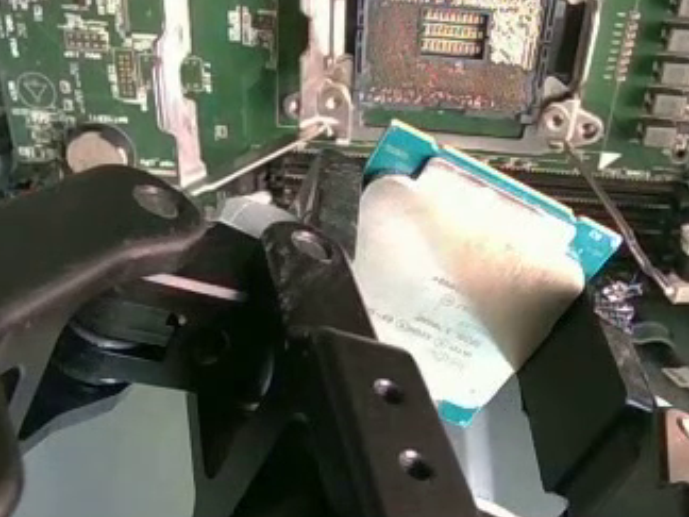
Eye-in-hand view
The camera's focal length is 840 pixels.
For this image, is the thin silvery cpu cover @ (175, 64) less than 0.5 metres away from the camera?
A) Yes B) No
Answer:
A
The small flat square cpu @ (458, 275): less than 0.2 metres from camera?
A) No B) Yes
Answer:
B
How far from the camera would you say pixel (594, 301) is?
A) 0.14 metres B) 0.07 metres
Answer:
A
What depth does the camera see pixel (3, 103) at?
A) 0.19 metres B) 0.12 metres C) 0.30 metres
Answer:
C
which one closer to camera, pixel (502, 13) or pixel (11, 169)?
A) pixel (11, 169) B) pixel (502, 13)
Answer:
B
